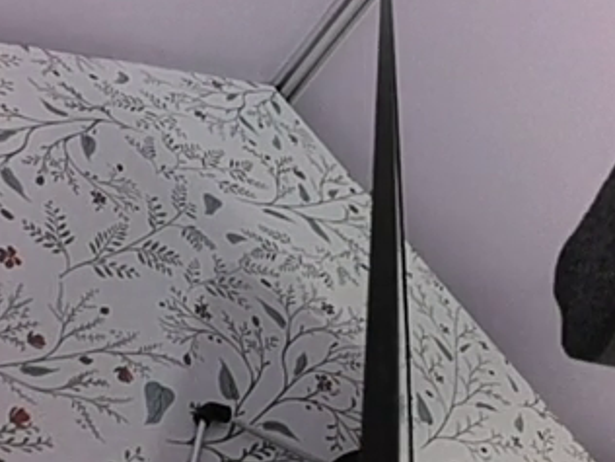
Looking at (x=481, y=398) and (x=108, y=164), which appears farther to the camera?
(x=481, y=398)

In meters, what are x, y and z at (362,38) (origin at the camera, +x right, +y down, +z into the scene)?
(0.071, -0.255, 0.850)

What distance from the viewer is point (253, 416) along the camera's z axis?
420 millimetres

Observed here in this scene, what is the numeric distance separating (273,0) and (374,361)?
71.2 cm

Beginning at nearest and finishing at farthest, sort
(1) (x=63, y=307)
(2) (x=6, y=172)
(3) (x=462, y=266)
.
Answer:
(1) (x=63, y=307), (2) (x=6, y=172), (3) (x=462, y=266)

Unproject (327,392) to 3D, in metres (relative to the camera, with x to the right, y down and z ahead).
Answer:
(0.014, 0.120, 0.484)

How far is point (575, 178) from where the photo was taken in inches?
27.82

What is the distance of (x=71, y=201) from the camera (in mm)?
454

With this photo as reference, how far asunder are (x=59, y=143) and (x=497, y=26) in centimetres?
52.3

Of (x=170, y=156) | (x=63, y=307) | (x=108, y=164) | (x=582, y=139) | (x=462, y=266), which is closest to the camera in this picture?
(x=63, y=307)

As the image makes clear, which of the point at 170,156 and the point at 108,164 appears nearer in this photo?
the point at 108,164

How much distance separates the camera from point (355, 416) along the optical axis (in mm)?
483

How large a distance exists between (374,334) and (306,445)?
1.105ft

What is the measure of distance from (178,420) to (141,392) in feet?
0.089

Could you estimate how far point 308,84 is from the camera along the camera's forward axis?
2.965 ft

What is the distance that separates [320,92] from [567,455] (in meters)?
0.559

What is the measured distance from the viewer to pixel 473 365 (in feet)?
2.143

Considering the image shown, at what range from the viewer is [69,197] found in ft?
1.496

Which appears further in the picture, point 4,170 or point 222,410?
point 4,170

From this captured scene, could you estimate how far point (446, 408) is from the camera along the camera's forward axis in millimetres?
568

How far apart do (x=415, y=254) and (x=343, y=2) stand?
0.341 metres

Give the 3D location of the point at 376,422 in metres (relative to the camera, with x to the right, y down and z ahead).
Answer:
(0.010, 0.030, 0.100)

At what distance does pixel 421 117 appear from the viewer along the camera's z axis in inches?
31.90
